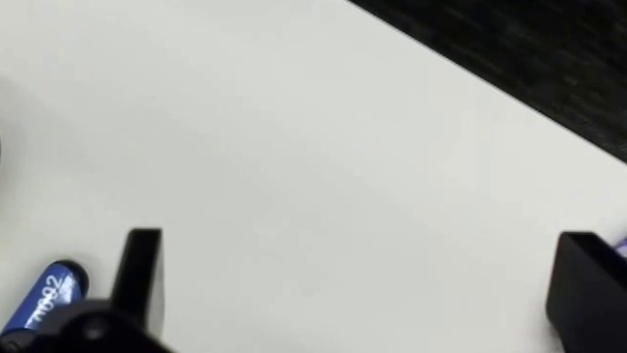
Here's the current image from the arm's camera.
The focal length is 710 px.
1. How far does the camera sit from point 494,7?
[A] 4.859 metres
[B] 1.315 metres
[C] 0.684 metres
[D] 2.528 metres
[B]
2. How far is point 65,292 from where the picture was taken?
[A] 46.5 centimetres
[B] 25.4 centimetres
[A]
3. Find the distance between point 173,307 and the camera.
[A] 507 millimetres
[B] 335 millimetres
[A]
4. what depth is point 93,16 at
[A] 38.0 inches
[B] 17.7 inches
[B]
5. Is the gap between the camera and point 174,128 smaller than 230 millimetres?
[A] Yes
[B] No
[B]
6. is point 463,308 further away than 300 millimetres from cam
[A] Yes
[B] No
[A]
